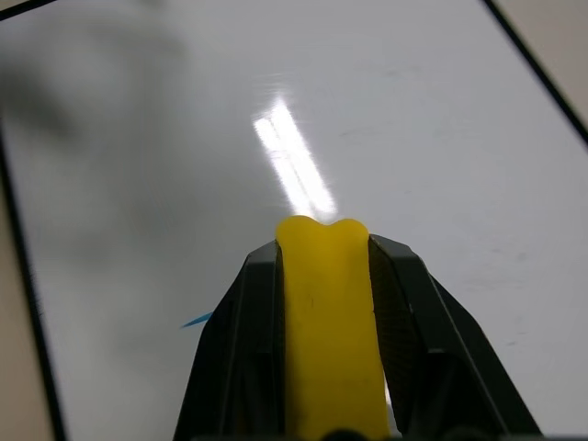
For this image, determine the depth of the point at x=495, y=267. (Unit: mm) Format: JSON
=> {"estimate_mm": 156}
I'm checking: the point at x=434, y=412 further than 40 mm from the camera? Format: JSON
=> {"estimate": true}
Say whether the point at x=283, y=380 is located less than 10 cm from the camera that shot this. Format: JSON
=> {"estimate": true}
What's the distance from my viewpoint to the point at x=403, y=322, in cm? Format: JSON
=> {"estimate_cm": 6.8}
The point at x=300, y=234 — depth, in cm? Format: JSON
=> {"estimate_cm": 9.6}
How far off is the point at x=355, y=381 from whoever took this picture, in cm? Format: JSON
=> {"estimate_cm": 7.9}
